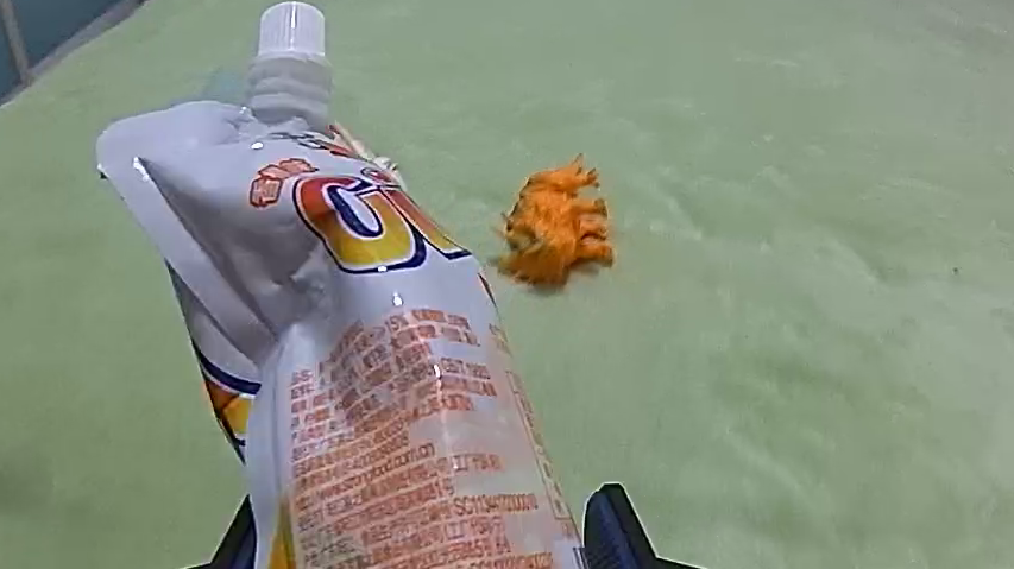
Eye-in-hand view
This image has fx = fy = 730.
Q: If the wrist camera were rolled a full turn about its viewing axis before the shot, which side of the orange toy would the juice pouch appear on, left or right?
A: Left.
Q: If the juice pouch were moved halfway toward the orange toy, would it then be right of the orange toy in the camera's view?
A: No.
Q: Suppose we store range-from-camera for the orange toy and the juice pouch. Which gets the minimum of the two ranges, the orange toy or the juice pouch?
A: The juice pouch.
